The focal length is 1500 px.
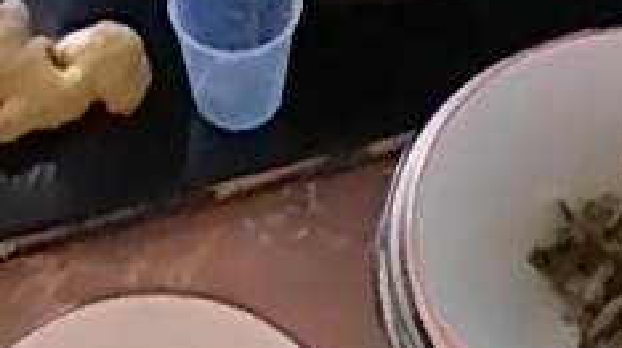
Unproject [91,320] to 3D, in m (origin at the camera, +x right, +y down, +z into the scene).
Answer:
(-0.067, 0.044, 0.452)

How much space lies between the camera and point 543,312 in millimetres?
481

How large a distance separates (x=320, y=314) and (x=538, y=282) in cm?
8.7

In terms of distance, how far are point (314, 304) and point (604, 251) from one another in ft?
0.390

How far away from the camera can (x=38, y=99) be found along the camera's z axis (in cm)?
52.9

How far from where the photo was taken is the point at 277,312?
1.718 feet

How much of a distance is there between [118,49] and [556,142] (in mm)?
165

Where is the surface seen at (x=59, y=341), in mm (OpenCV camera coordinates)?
(-76, 51, 449)

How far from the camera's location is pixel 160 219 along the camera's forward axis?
535mm

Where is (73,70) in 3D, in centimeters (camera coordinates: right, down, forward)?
(-8.5, -3.7, 53.3)

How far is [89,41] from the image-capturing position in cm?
53.8

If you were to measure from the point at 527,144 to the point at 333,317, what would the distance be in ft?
0.369

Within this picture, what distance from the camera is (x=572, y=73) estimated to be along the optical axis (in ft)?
1.478

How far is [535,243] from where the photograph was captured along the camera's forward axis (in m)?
0.479

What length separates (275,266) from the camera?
533 millimetres

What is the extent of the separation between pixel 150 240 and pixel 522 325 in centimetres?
13.7

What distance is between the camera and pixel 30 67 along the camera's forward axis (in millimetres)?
531
